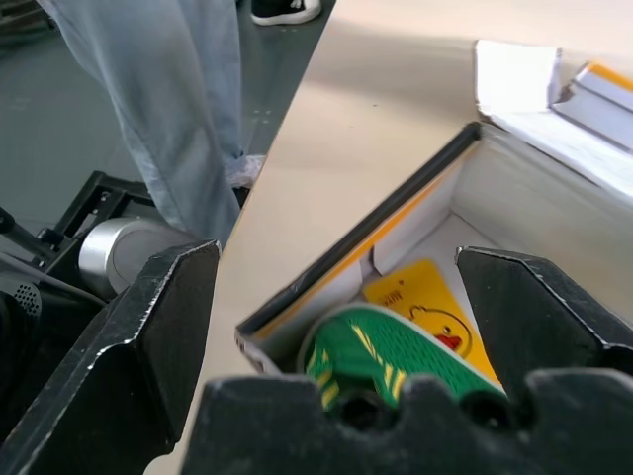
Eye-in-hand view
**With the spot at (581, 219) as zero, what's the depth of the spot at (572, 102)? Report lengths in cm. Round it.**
7 centimeters

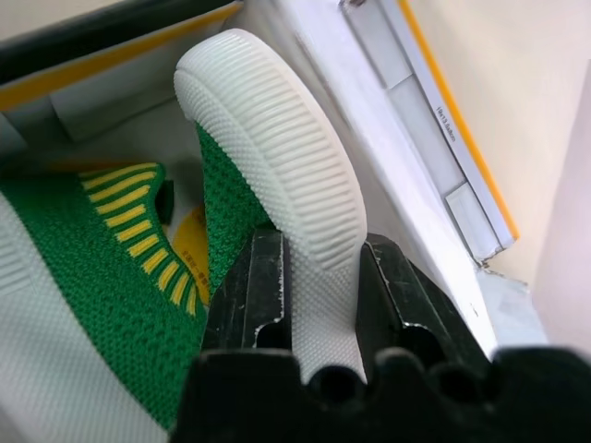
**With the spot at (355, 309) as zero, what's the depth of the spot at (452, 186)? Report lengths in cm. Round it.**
12 centimeters

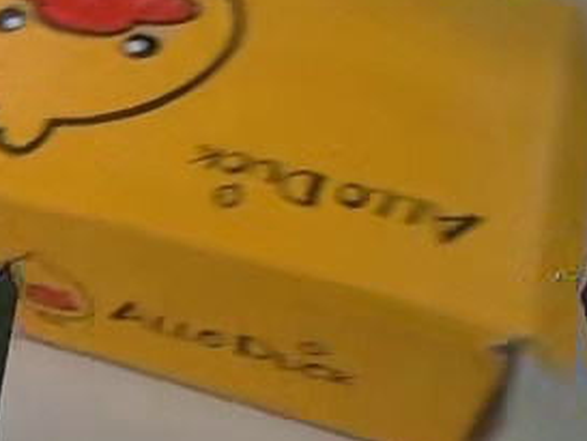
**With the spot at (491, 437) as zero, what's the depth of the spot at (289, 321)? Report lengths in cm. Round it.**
-3 centimeters

